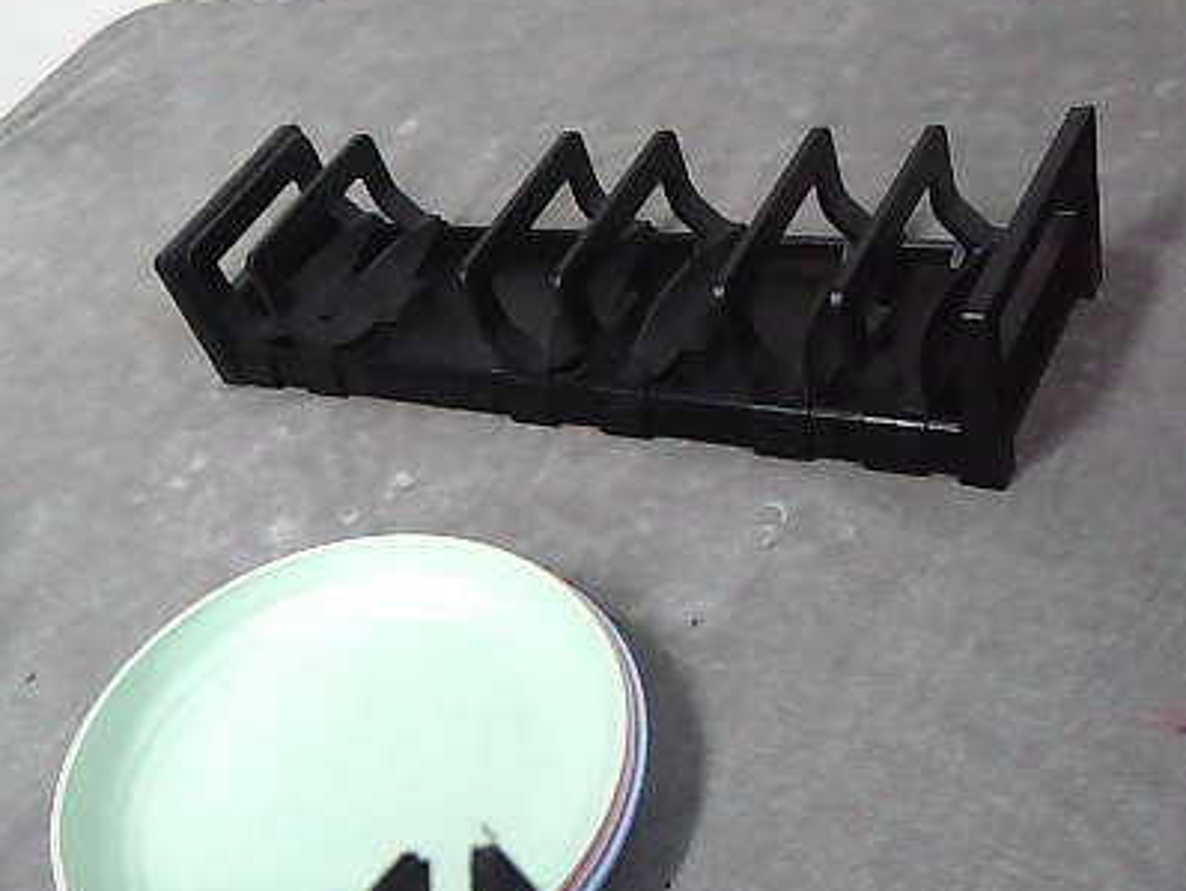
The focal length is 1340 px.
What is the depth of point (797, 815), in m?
0.422
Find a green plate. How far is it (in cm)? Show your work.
Pixel: (376, 698)
Edge pixels: (51, 827), (628, 717)
Span in the image = sqrt((628 - 51)^2 + (827 - 717)^2) = 587 px
True span: about 20.3 cm
Depth = focal length * true span / span in the image = 1340 * 20.3 / 587 = 46.3 cm
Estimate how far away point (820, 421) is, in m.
0.506
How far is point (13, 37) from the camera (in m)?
1.299
